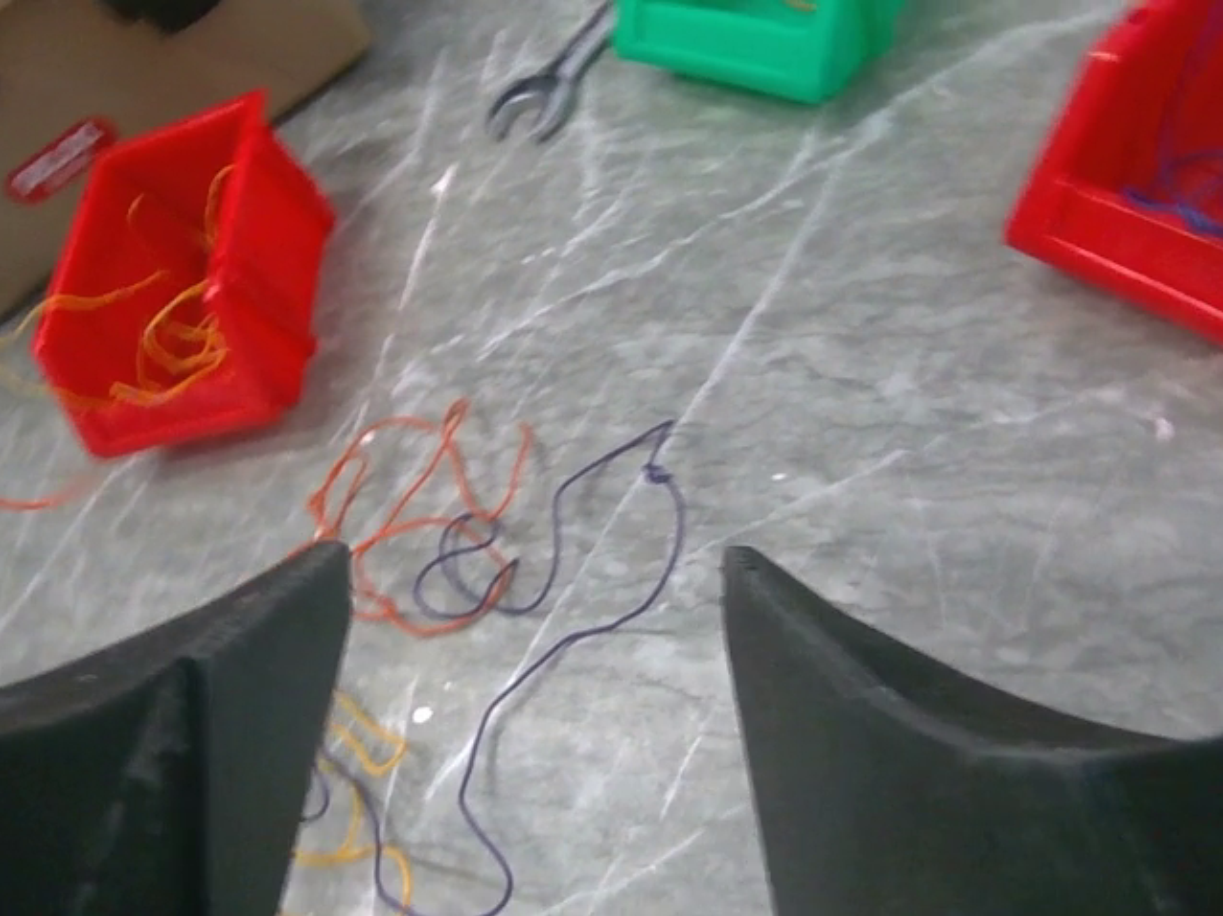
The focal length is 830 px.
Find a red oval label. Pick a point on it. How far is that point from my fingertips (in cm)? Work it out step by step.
Where the fingertips would meet: at (531, 561), depth ≈ 14.9 cm
Red oval label: at (60, 163), depth ≈ 52.1 cm
Forward = object depth − fingertip depth = 52.1 − 14.9 = 37.2 cm
Right of the fingertips ≈ -31.2 cm
Down from the fingertips ≈ -20.4 cm
Straight-line distance = √(forward² + right² + down²) = √(37.2² + (-31.2)² + (-20.4)²) = 52.7 cm
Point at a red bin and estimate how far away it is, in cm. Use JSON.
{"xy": [167, 186], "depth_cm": 49.0}
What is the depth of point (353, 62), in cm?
56.7
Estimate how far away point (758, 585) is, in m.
0.12
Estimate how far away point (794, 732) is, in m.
0.10
